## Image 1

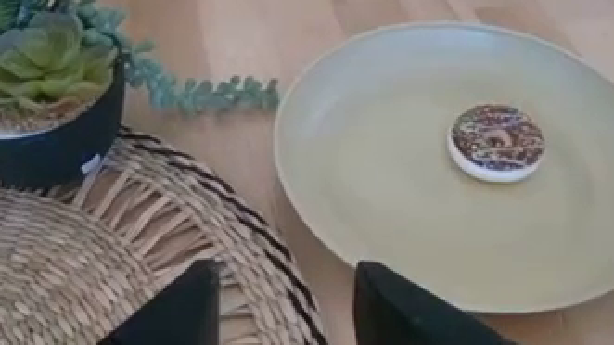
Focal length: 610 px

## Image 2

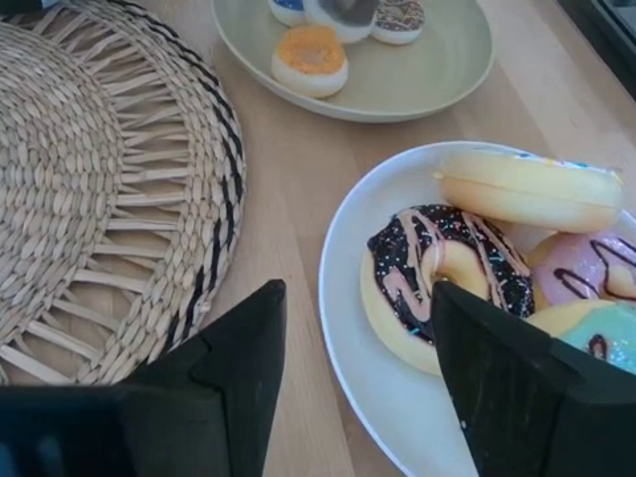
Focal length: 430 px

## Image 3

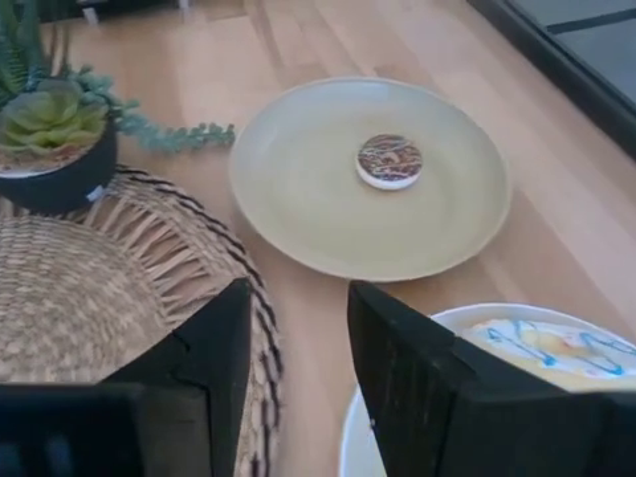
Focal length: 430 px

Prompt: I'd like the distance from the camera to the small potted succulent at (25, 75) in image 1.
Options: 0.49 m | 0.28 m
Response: 0.28 m

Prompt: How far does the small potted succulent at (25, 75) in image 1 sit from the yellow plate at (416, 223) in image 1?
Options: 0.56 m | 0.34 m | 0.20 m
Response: 0.20 m

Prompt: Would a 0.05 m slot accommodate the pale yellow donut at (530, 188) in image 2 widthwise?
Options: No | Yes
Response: Yes

